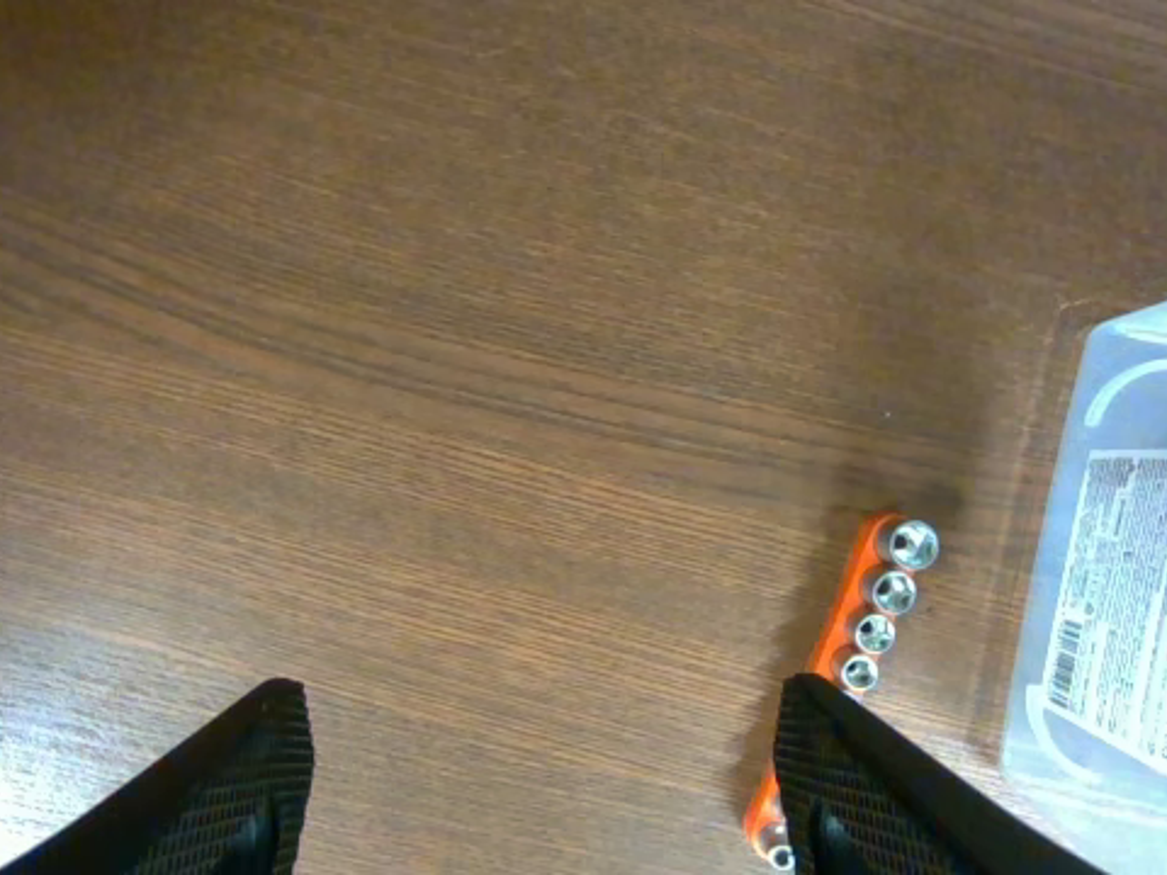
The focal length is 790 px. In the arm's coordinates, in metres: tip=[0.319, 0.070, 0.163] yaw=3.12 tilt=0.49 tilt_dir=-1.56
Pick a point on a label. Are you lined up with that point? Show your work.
Label: at (1143, 574)
Going straight down, the gripper lands at: (552, 557)
Offset right in the picture ~ 0.174 m
Offset up in the picture ~ 0.001 m
Picture right, in the arm's axes = (cos(yaw), sin(yaw)) = (cos(3.12), sin(3.12)) = (-1.000, 0.022)
Picture up, in the arm's axes = (-sin(yaw), cos(yaw)) = (-0.022, -1.000)
Move = offset right * picture right + offset up * picture up = 0.174 * (-1.000, 0.022) + 0.001 * (-0.022, -1.000) = (-0.174, 0.003) m
Goal = tip + move = (0.319, 0.070) + (-0.174, 0.003) = (0.145, 0.073) m
Distance to move = sqrt((-0.174)**2 + 0.003**2) = 0.174 m
Lined up (within 0.02 m)? 0.174 >= 0.02, so no
